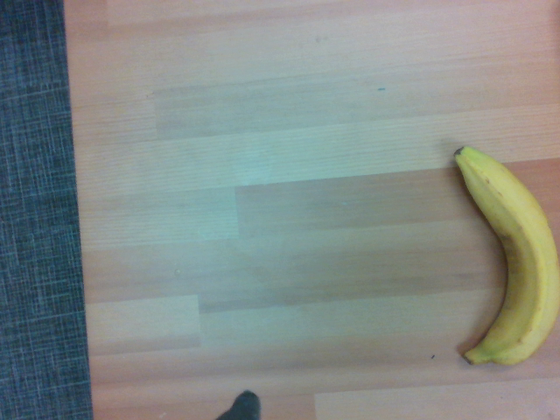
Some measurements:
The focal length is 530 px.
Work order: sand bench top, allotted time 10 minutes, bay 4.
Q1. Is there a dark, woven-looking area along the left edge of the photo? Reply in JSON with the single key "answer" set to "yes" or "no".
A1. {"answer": "yes"}

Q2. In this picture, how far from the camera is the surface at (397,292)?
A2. 0.421 meters

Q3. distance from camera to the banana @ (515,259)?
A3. 0.401 meters

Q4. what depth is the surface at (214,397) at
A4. 0.423 meters

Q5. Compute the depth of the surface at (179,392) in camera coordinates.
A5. 0.425 meters

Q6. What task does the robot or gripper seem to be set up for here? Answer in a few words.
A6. picking up a banana

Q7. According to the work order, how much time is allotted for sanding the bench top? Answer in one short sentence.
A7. The allotted time is 10 minutes.

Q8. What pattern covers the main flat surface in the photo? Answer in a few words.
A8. wood grain in joined strips

